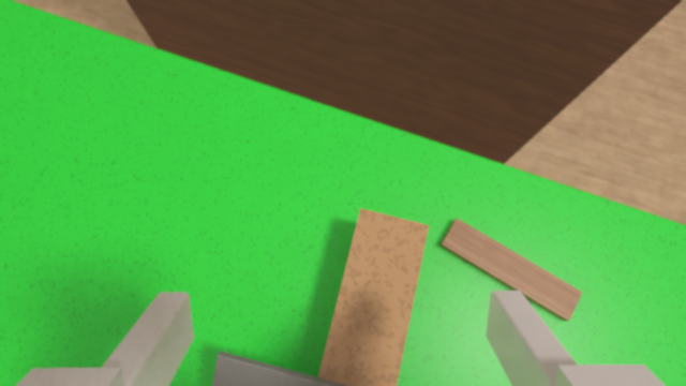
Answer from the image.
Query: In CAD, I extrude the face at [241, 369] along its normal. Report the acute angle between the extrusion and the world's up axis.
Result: about 31 degrees
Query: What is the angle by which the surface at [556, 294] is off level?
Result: about 0 degrees
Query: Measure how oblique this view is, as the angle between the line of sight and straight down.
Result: about 16 degrees
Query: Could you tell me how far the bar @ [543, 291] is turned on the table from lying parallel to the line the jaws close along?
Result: about 32 degrees
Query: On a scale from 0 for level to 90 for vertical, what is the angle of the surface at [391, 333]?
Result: about 0 degrees
